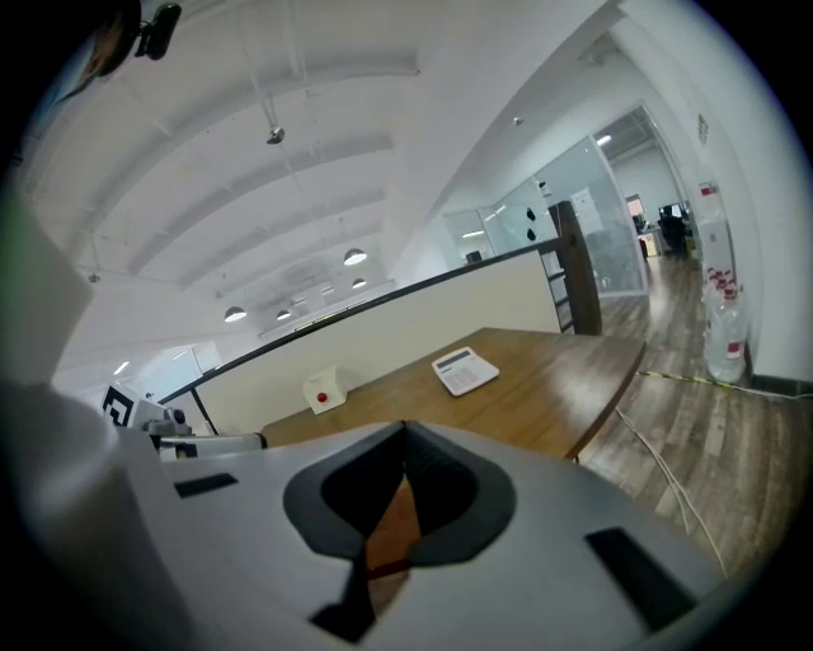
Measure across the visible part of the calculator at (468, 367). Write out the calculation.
Real size ≈ 12.3 cm
Edge pixels: (441, 381), (485, 359)
Size in pixels = √((485 − 441)² + (381 − 359)²) = 49 px
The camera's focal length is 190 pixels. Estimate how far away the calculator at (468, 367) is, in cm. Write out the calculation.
Distance = focal length × real size / size in pixels = 190 × 12.3 / 49 = 47.7 cm
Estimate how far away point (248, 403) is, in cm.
58.1
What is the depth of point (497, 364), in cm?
45.7
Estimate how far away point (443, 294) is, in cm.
75.9
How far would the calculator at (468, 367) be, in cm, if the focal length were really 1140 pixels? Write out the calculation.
Distance = focal length × real size / size in pixels = 1140 × 12.3 / 49 = 286.2 cm
